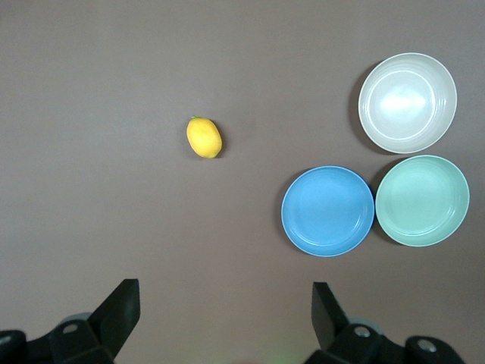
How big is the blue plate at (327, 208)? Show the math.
Real span ≈ 19.7 cm
Opposite edges: (281, 211), (373, 211)
Span in the image = 373 − 281 = 92 px
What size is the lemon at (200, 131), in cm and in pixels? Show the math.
Real span ≈ 9.0 cm
Opposite edges: (193, 117), (214, 157)
Span in the image = √((214 − 193)² + (157 − 117)²) = 45 px
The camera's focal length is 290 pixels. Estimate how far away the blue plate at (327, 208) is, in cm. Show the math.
Depth = focal length × real span / span in the image = 290 × 19.7 / 92 = 62.1 cm
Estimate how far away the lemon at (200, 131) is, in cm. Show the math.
Depth = focal length × real span / span in the image = 290 × 9.0 / 45 = 58.0 cm
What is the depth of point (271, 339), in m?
0.69
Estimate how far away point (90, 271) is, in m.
0.68
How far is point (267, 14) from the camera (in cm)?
59.0
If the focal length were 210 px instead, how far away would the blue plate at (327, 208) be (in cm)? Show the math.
Depth = focal length × real span / span in the image = 210 × 19.7 / 92 = 45.0 cm
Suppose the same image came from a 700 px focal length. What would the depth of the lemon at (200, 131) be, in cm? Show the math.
Depth = focal length × real span / span in the image = 700 × 9.0 / 45 = 140.0 cm
